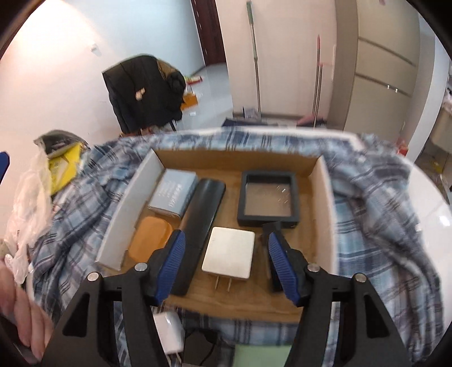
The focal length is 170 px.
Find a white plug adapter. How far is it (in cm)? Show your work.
Location: (229, 254)
Edges: (204, 253), (252, 260)
Size in the image = √((252 - 204)² + (260 - 253)²) = 49 px
Actual size ≈ 4.6 cm
Distance from the camera = focal length · actual size / size in the image = 170 · 4.6 / 49 = 16.0 cm
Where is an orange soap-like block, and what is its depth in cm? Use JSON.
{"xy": [151, 240], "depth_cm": 17.9}
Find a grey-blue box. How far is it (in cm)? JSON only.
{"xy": [174, 195], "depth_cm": 21.2}
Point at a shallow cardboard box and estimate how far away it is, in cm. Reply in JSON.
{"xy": [323, 198], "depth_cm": 16.8}
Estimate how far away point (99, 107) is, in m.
1.305
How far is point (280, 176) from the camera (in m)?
0.208
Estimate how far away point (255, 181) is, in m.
0.216
